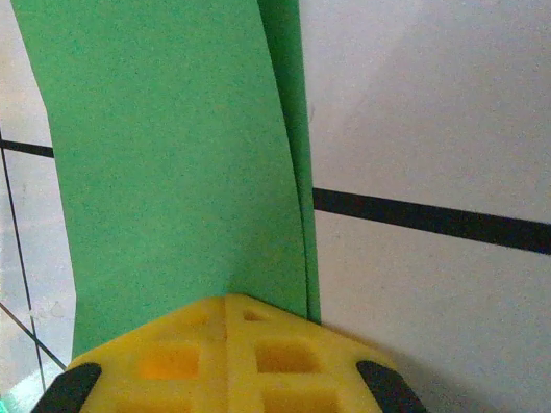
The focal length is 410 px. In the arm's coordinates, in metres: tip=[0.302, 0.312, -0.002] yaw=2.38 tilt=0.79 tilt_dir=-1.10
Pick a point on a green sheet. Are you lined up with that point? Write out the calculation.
Green sheet: pixel (145, 37)
Spot straight below the gripper: (226, 319)
Offset right in the image ~ -0.013 m
Offset up in the image ~ 0.061 m
Image right, in the arm's axes = (cos(yaw), sin(yaw)) = (cos(2.38), sin(2.38)) = (-0.724, 0.690)
Image up, in the arm's axes = (-sin(yaw), cos(yaw)) = (-0.690, -0.724)
Move = offset right * image right + offset up * image up = -0.013 * (-0.724, 0.690) + 0.061 * (-0.690, -0.724) = (-0.033, -0.053) m
Goal = tip + move = (0.302, 0.312) + (-0.033, -0.053) = (0.269, 0.259) m
Distance to move = sqrt((-0.033)**2 + (-0.053)**2) = 0.062 m
Lined up (within 0.02 m)? 0.062 >= 0.02, so no
